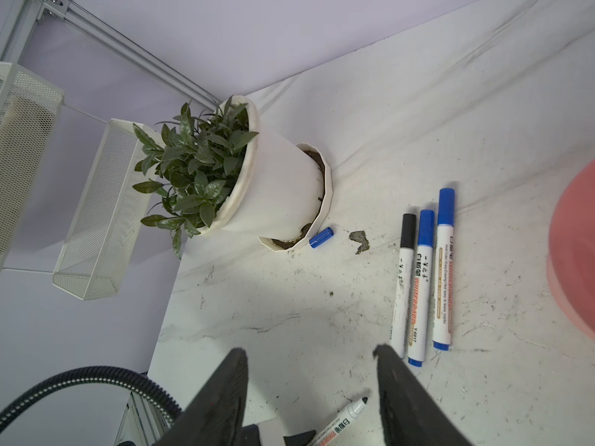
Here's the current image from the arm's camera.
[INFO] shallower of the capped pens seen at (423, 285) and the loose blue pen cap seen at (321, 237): The capped pens
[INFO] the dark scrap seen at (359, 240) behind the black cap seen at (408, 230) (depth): 5 centimetres
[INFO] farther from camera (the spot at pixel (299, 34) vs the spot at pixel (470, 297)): The spot at pixel (299, 34)
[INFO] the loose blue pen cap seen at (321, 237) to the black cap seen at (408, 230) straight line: 12 centimetres
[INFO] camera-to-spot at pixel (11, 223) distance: 42 centimetres
